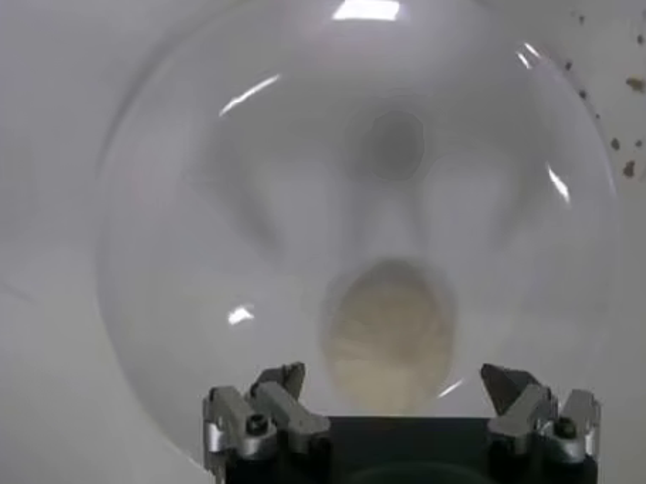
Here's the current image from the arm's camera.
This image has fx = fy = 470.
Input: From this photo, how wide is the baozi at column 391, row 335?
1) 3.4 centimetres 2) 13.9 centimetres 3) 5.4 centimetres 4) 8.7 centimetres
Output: 4)
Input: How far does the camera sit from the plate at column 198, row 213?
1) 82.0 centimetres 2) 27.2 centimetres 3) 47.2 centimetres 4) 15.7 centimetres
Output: 2)
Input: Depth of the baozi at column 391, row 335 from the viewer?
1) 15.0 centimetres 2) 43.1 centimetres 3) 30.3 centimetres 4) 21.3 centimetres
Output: 3)
